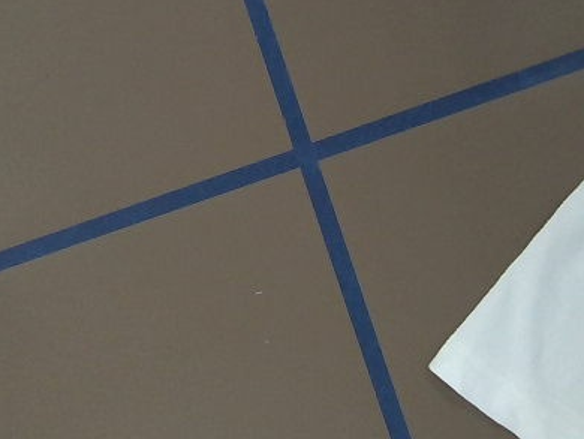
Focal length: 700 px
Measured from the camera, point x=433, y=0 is 35.6 centimeters away.
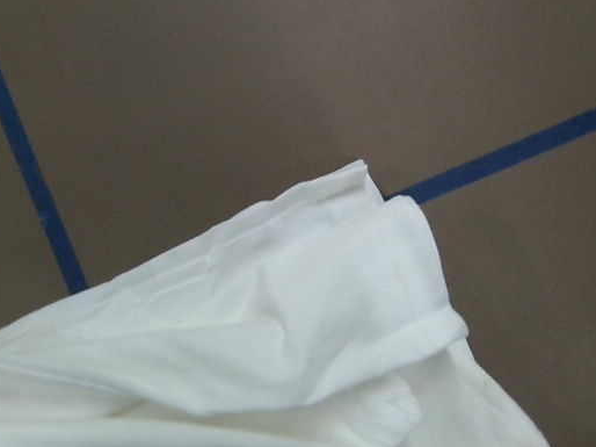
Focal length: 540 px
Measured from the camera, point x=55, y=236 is 26.2 centimeters away.
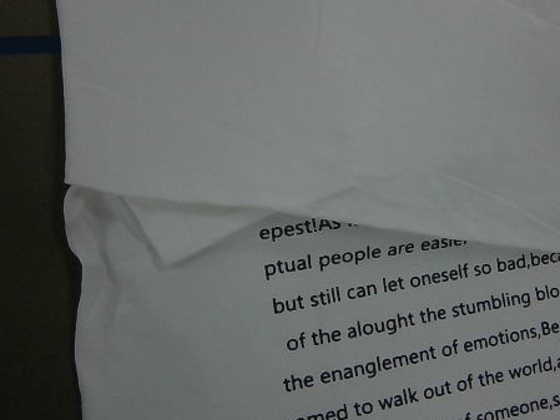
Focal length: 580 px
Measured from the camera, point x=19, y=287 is 31.6 centimeters away.
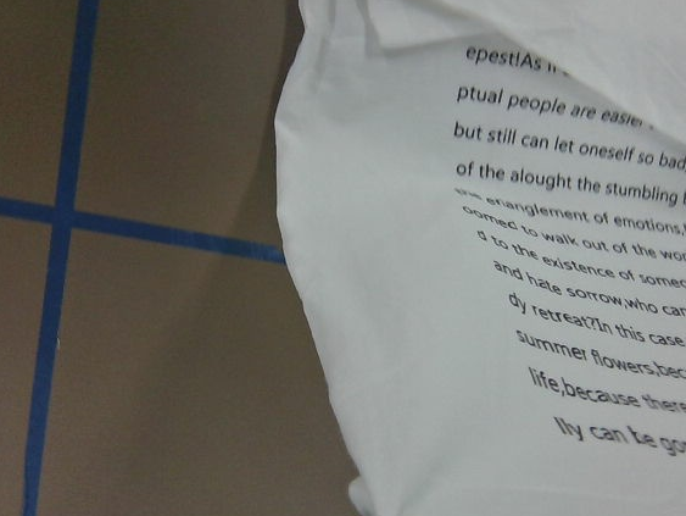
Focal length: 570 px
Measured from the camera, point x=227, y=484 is 35.4 centimeters away.
